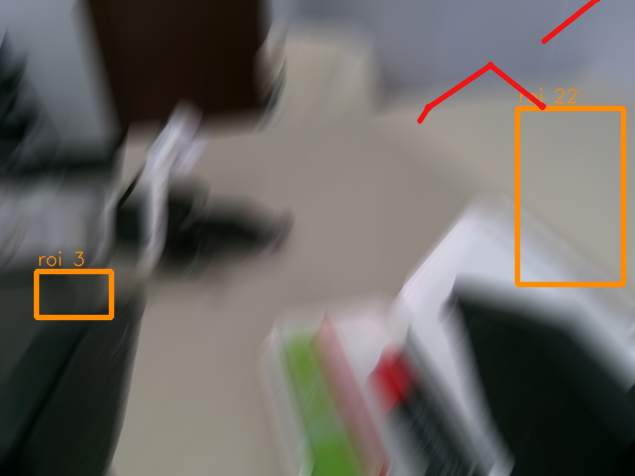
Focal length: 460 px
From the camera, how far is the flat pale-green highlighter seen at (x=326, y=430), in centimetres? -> 24.7
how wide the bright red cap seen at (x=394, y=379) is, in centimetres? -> 1.7
